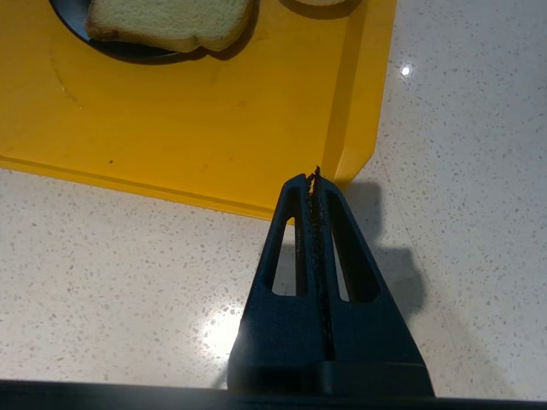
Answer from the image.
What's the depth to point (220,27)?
~11.8 inches
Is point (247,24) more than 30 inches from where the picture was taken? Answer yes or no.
No
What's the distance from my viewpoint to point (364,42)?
~11.9 inches
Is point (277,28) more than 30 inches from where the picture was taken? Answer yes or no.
No
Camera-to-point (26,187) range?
~12.3 inches
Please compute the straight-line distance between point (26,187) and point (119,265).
~4.3 inches
